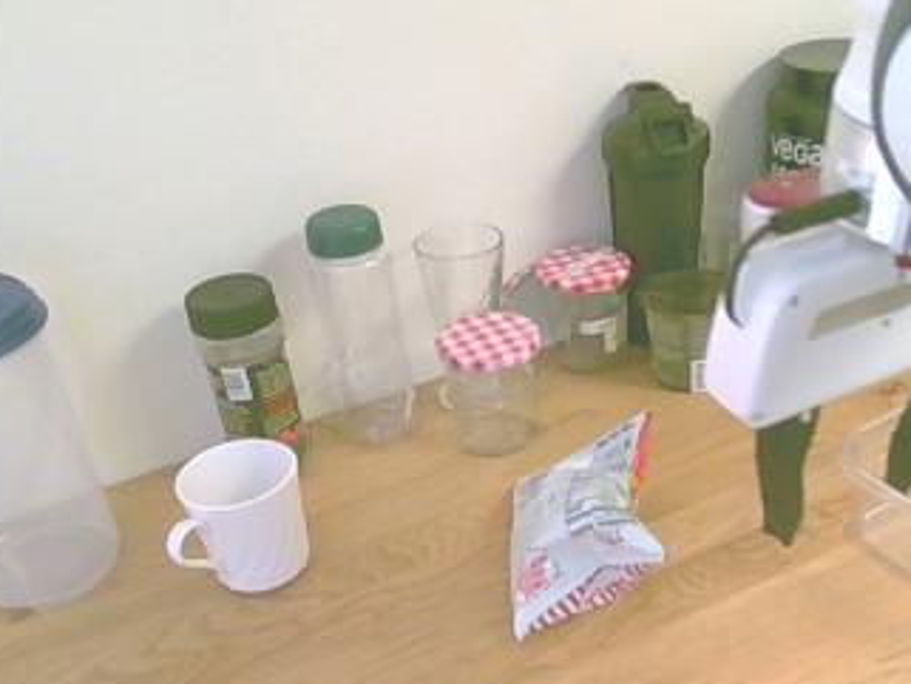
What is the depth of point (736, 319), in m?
0.481
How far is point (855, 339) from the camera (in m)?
0.505
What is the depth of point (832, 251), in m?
0.474
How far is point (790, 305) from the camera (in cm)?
46.7
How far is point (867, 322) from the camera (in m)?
0.502
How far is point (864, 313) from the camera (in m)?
0.502
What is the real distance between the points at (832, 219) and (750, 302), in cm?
4.8
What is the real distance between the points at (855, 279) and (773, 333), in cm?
4.5
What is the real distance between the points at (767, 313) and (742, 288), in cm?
1.5
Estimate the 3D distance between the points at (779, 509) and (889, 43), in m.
0.271
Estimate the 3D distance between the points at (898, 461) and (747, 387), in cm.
17.5
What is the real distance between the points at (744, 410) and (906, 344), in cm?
9.4
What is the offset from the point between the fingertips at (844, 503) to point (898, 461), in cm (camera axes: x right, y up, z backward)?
3.3, 2.4, -1.1
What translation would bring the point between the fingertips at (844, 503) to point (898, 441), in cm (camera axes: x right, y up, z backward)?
3.1, 3.4, -0.6
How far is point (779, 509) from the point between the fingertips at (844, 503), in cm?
5.3
